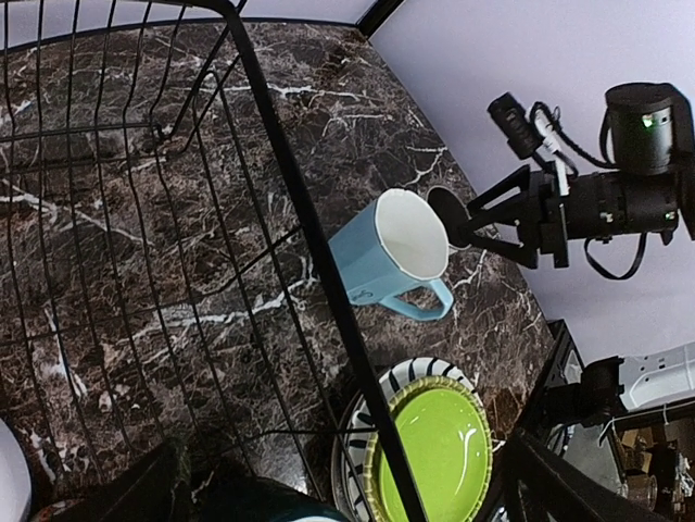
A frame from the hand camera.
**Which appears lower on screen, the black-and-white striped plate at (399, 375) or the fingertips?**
The fingertips.

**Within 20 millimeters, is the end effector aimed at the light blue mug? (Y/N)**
N.

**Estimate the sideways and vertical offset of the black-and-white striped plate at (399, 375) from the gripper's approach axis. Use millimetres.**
Right by 55 millimeters, then down by 155 millimeters.

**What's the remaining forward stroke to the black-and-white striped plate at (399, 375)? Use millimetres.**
212 millimeters.

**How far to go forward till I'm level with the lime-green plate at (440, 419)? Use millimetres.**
181 millimeters.

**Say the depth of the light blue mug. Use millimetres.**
285 millimeters.

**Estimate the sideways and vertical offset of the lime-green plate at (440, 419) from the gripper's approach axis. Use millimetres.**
Right by 96 millimeters, then down by 188 millimeters.

